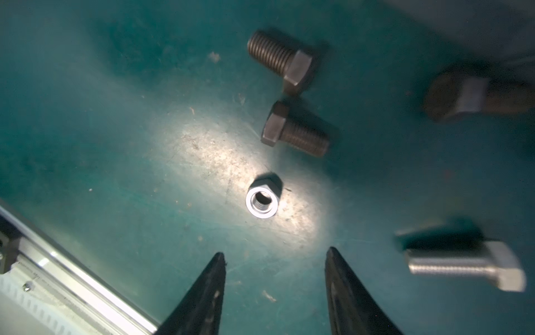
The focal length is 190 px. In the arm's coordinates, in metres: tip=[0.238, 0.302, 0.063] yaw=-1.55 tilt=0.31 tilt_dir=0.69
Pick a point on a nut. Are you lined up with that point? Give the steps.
Nut: pixel (262, 201)
Spot straight below the gripper: (286, 218)
Offset right in the image ~ -0.018 m
Offset up in the image ~ 0.012 m
Image right, in the arm's axes = (cos(yaw), sin(yaw)) = (cos(-1.55), sin(-1.55)) = (0.021, -1.000)
Image up, in the arm's axes = (-sin(yaw), cos(yaw)) = (1.000, 0.021)
Move = offset right * image right + offset up * image up = -0.018 * (0.021, -1.000) + 0.012 * (1.000, 0.021) = (0.012, 0.018) m
Target = tip + move = (0.238, 0.302) + (0.012, 0.018) = (0.250, 0.320) m
Distance to move = sqrt(0.012**2 + 0.018**2) = 0.022 m
Lined up (within 0.02 m)? 0.022 >= 0.02, so no
